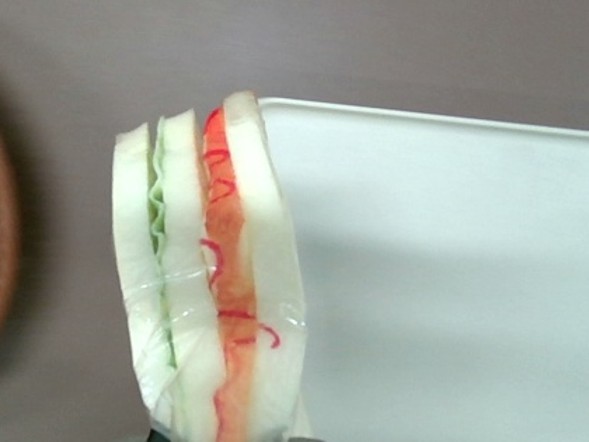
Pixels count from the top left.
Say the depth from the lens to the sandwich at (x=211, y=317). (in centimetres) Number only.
13.6
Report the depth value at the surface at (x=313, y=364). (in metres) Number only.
0.380
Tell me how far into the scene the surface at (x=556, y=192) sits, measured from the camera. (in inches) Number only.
14.5
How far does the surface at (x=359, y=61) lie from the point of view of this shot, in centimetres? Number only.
35.4
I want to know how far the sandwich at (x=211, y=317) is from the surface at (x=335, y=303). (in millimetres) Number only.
246
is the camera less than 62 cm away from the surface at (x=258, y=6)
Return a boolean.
True
